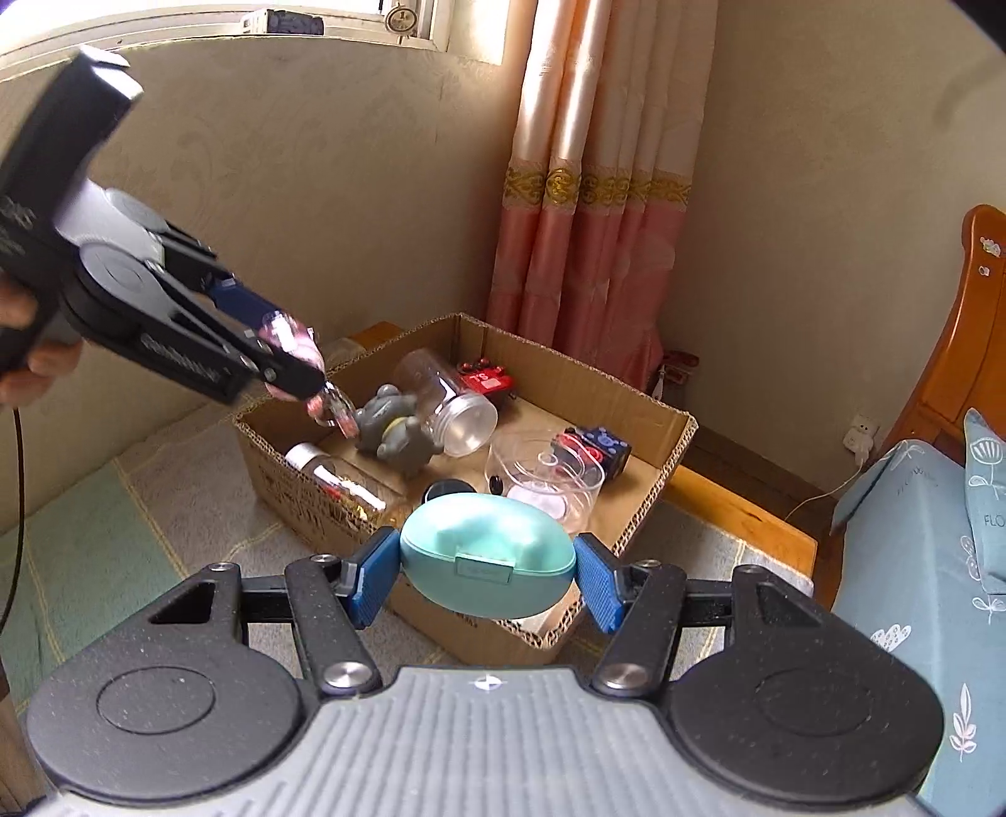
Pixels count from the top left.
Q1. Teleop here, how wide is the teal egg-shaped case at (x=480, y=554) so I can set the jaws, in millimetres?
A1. 50 millimetres

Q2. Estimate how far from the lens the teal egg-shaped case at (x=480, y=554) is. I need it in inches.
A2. 4.9 inches

